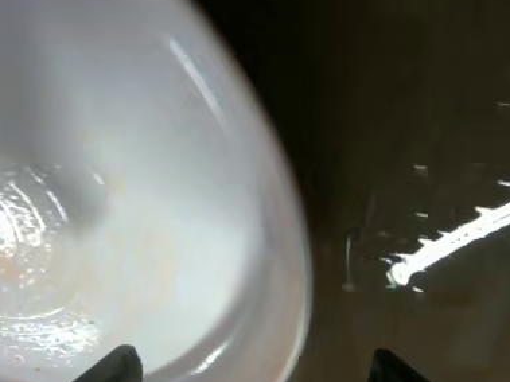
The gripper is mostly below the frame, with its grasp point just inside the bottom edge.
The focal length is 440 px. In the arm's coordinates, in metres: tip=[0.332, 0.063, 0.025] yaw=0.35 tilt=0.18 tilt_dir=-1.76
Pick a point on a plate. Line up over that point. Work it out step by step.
Plate: at (27, 211)
Where the gripper would land: (261, 284)
Offset right in the image ≈ -0.063 m
Offset up in the image ≈ 0.017 m
Image right, in the arm's axes = (cos(yaw), sin(yaw)) = (cos(0.35), sin(0.35)) = (0.939, 0.343)
Image up, in the arm's axes = (-sin(yaw), cos(yaw)) = (-0.343, 0.939)
Move = offset right × image right + offset up × image up = -0.063 × (0.939, 0.343) + 0.017 × (-0.343, 0.939) = (-0.065, -0.006) m
Goal = tip + move = (0.332, 0.063) + (-0.065, -0.006) = (0.267, 0.057) m
Distance to move = √((-0.065)² + (-0.006)²) = 0.065 m
Lined up to begin with (within 0.02 m)? 0.065 ≥ 0.02, so no
